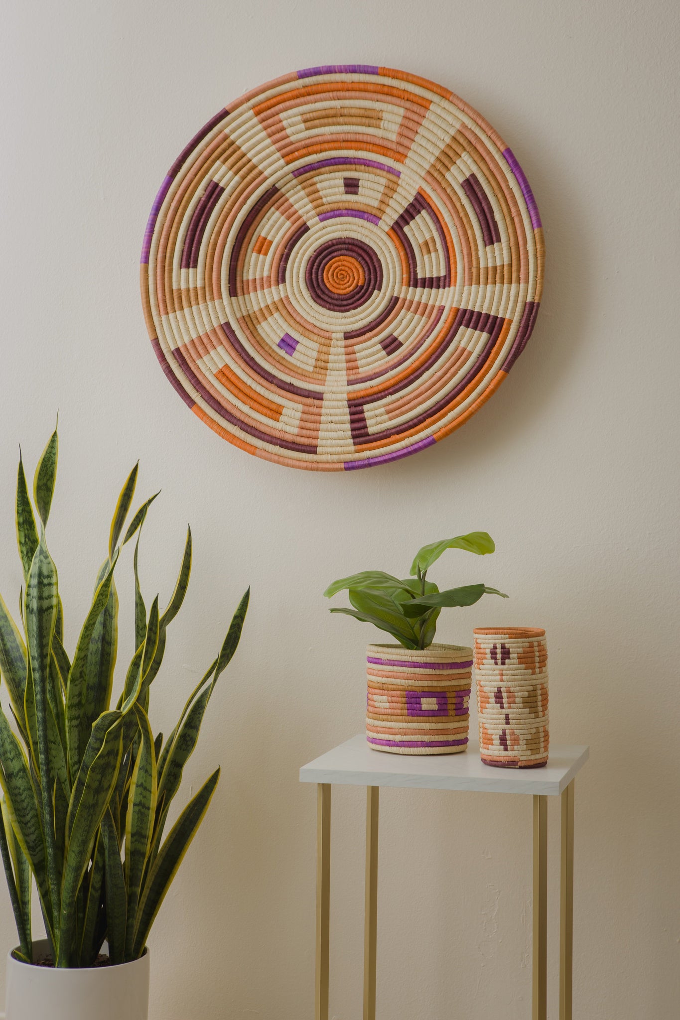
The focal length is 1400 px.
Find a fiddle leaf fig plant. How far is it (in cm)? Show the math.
Location: (411, 592)
Endpoints: (332, 611), (494, 548)
Span in the image = sqrt((494 - 332)^2 + (611 - 548)^2) = 174 px
Actual span ≈ 22.7 cm
Distance = focal length * actual span / span in the image = 1400 * 22.7 / 174 = 182.6 cm
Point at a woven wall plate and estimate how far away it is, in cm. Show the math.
Location: (340, 267)
Endpoints: (209, 423), (475, 111)
Span in the image = sqrt((475 - 209)^2 + (423 - 111)^2) = 410 px
Actual span ≈ 60.0 cm
Distance = focal length * actual span / span in the image = 1400 * 60.0 / 410 = 204.9 cm
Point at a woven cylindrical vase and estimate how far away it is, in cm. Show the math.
Location: (512, 696)
Endpoints: (508, 627), (516, 767)
Span in the image = sqrt((516 - 508)^2 + (767 - 627)^2) = 140 px
Actual span ≈ 17.5 cm
Distance = focal length * actual span / span in the image = 1400 * 17.5 / 140 = 175.0 cm
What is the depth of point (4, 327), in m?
2.20
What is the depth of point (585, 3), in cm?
200.9
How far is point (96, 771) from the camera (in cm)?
176.6
